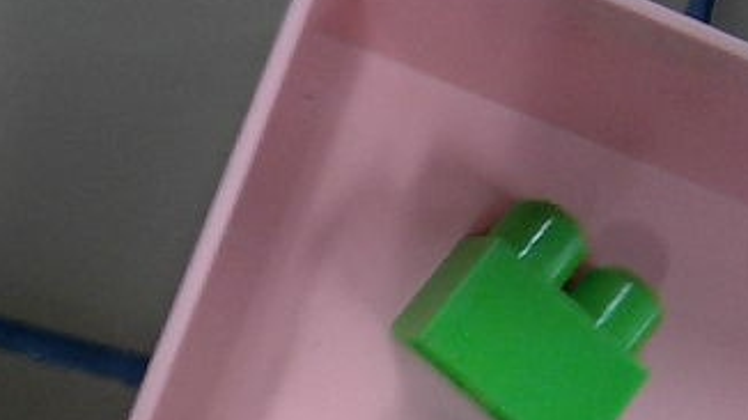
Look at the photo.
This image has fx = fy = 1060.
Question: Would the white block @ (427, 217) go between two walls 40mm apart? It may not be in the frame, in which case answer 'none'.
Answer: none

